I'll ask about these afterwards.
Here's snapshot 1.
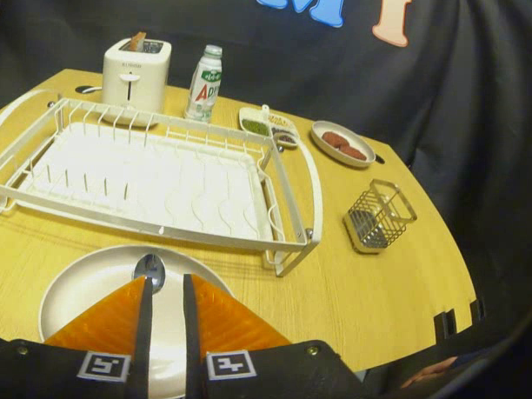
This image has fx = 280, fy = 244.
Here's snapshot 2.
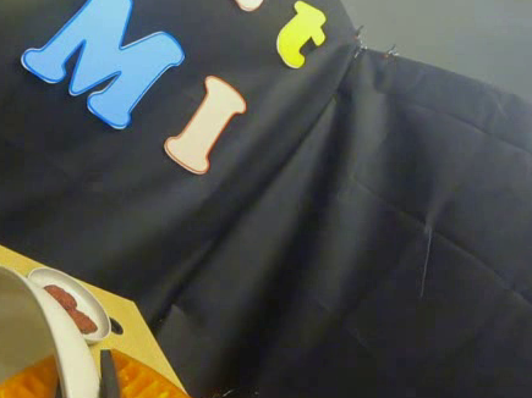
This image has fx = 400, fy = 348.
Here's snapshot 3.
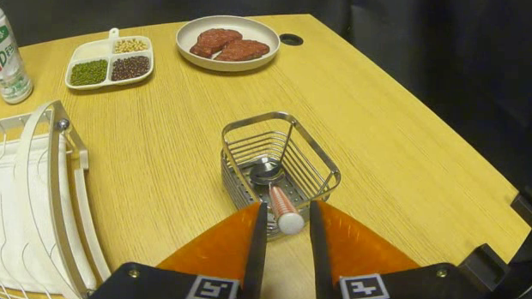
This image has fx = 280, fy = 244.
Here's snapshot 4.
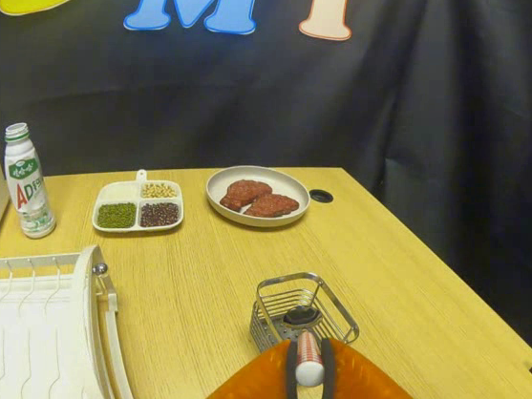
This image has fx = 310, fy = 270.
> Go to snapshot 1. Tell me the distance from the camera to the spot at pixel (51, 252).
roughly 0.24 m
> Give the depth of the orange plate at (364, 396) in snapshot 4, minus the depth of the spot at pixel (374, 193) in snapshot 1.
-0.34 m
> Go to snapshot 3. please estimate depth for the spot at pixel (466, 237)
roughly 0.26 m
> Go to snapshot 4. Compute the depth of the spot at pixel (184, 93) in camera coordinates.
roughly 0.74 m
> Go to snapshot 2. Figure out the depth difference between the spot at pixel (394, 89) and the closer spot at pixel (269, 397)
roughly 0.33 m
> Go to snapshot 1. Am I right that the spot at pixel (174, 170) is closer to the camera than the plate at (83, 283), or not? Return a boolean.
false
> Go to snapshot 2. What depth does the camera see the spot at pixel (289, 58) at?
roughly 1.27 m
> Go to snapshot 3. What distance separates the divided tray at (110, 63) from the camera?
roughly 0.39 m
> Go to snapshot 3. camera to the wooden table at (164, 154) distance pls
roughly 0.31 m
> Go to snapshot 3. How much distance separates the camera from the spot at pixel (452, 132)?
roughly 0.39 m
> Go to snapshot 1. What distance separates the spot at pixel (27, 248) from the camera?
roughly 0.23 m
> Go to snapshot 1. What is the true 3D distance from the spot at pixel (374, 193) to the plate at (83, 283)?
roughly 0.41 m
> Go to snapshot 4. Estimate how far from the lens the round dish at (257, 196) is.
roughly 0.57 m
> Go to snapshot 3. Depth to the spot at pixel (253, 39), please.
roughly 0.50 m
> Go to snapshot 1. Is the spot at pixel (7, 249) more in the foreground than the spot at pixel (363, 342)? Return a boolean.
true
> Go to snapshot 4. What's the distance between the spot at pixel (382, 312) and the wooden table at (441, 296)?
roughly 0.12 m
